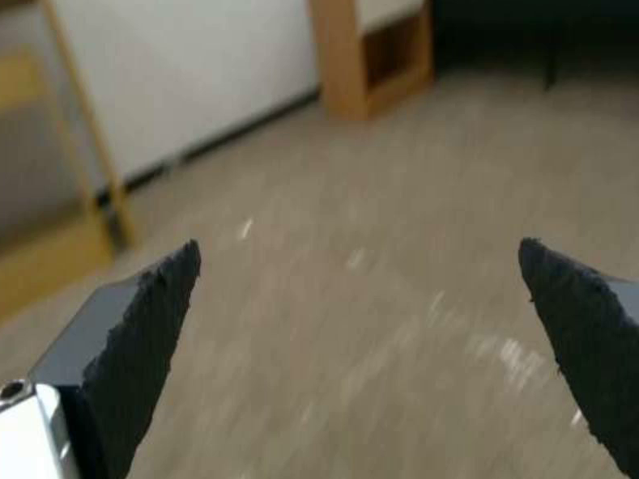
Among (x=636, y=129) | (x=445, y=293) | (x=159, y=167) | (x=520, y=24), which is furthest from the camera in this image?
(x=159, y=167)

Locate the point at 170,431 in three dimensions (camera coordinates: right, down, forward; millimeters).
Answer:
(-261, 254, 693)

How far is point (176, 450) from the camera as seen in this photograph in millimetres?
661

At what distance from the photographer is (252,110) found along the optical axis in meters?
1.921

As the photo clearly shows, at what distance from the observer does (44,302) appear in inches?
45.21

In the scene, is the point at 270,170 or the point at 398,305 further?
the point at 270,170

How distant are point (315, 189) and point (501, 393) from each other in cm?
81.4

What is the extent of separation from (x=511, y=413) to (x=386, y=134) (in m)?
1.062

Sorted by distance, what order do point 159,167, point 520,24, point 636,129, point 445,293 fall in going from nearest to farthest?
1. point 445,293
2. point 636,129
3. point 520,24
4. point 159,167

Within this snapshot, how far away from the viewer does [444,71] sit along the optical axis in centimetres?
194.1

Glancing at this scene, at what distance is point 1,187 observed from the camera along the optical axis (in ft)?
4.864

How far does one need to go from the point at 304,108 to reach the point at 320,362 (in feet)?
4.893

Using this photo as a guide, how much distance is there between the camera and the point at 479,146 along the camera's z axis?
4.079ft

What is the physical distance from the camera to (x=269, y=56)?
1923 mm

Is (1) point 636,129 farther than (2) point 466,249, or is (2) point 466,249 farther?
(1) point 636,129

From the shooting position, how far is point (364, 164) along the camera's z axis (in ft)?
4.412

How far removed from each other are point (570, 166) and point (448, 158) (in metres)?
0.335

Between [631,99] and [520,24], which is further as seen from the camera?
[520,24]

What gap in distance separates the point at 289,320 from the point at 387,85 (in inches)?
43.01

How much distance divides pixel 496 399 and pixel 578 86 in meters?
1.209

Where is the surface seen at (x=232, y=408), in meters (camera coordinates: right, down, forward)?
(-0.155, 0.226, 0.700)

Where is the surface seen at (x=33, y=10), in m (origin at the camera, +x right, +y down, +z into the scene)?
(-0.988, -0.596, 1.410)

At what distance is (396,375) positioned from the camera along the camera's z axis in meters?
0.669
